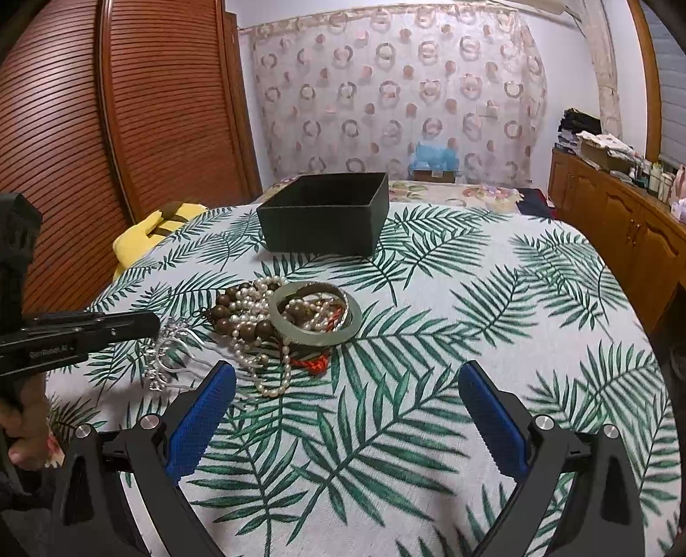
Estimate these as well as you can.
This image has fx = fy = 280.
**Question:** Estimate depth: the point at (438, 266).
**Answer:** approximately 10.2 in

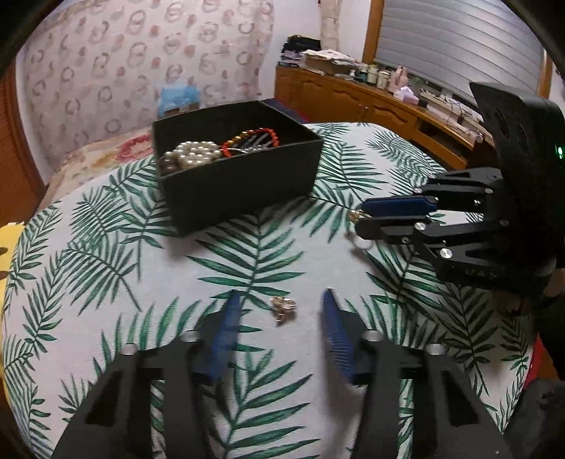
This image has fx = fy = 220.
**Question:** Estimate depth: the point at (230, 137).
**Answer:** approximately 9.2 in

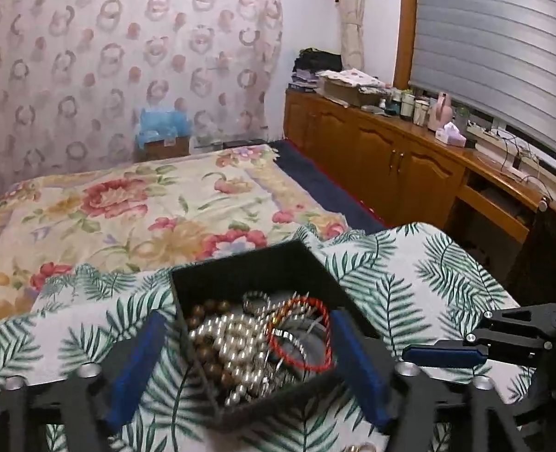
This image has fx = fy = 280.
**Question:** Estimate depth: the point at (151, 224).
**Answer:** approximately 32.3 in

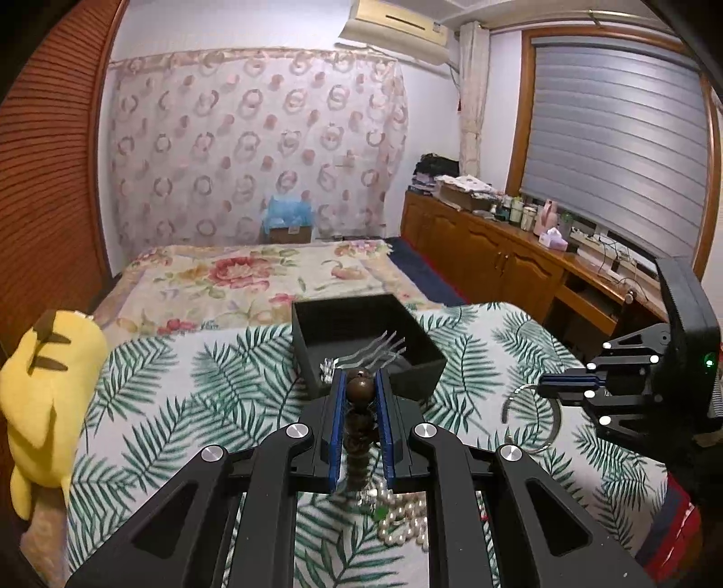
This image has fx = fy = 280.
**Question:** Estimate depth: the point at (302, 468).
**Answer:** approximately 2.7 in

